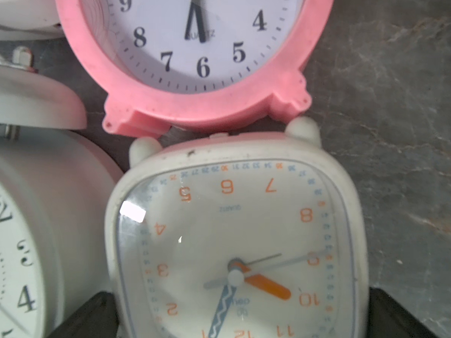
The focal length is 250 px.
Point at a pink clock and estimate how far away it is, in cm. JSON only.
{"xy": [194, 14], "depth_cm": 10.3}
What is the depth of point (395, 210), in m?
0.125
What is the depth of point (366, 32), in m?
0.124
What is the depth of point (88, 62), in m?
0.094
